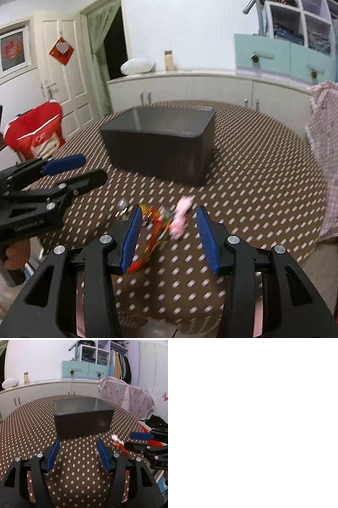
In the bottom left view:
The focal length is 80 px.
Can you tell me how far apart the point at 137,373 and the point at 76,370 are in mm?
1094

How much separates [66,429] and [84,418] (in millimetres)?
43

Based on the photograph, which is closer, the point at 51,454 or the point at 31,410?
the point at 51,454

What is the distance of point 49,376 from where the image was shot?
1098 mm

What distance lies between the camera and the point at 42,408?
0.995ft

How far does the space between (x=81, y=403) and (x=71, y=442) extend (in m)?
0.098

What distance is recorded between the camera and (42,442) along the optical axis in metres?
0.157

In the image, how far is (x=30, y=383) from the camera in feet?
2.599

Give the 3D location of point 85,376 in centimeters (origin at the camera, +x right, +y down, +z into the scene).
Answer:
(3.7, -66.8, 99.6)

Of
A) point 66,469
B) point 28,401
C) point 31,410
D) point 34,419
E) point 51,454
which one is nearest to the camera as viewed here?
point 51,454

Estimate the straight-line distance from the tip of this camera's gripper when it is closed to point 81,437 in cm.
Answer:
5.6

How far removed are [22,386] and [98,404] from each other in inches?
40.15

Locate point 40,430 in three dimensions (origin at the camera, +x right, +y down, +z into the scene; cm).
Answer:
(-11.6, 1.9, 18.9)

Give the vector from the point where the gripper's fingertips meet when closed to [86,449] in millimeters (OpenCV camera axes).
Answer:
(16, 25, 29)

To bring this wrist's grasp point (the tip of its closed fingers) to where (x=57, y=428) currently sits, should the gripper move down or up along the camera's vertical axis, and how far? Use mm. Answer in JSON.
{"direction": "up", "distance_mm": 20}

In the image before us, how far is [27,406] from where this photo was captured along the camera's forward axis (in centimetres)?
31.7

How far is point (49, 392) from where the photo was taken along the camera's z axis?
0.867 meters

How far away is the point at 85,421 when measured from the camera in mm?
164

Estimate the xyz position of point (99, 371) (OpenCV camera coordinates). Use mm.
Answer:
(247, -785, 989)

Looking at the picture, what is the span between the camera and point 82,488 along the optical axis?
93 millimetres

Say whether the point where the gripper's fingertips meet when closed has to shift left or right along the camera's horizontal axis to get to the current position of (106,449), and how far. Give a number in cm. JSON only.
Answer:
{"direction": "right", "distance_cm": 3.7}

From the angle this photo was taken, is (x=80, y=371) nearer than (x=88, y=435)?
No

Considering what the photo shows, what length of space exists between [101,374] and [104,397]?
375 millimetres

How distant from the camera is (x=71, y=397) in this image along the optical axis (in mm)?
464

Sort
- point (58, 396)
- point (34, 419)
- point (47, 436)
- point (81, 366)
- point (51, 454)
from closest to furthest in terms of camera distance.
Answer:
point (51, 454), point (47, 436), point (34, 419), point (58, 396), point (81, 366)

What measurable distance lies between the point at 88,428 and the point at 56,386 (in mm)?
894

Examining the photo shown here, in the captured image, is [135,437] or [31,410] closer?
[135,437]
